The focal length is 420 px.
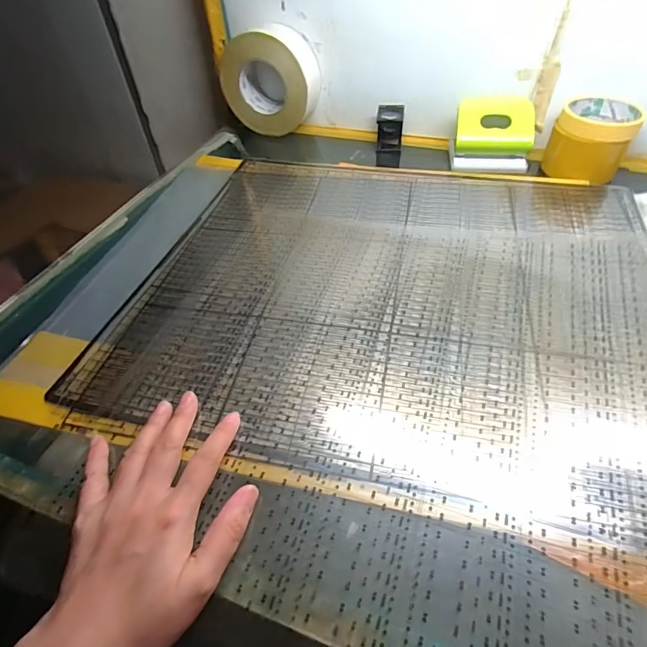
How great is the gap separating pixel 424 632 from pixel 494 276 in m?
0.30

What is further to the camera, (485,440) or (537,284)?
(537,284)

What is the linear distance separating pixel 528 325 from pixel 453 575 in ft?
0.70

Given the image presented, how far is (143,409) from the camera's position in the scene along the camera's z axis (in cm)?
33.6

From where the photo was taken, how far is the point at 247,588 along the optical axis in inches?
9.65

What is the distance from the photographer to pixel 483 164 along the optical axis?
1.896 ft

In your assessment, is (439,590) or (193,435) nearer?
(439,590)

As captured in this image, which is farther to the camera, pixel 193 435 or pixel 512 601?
pixel 193 435

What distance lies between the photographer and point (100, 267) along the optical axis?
46.4 cm

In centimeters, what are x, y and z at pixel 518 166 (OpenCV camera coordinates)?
(26.8, -21.5, 57.0)

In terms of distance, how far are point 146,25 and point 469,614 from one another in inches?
37.95

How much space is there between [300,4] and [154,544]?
0.69 metres

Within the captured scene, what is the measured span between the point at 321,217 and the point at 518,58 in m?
0.34

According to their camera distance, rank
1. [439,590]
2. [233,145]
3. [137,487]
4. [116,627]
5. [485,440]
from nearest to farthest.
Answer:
[116,627]
[439,590]
[137,487]
[485,440]
[233,145]

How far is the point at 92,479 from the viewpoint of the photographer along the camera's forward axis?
0.28m

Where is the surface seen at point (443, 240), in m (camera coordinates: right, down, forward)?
(0.130, -0.091, 0.451)

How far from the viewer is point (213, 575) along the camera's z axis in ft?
0.78

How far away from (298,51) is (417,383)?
562 millimetres

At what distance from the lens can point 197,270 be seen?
0.45 m

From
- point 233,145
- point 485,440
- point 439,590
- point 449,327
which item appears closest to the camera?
point 439,590

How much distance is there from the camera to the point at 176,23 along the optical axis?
0.74 metres

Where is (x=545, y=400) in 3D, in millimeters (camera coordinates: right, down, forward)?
(167, 58, 313)

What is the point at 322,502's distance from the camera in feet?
0.90
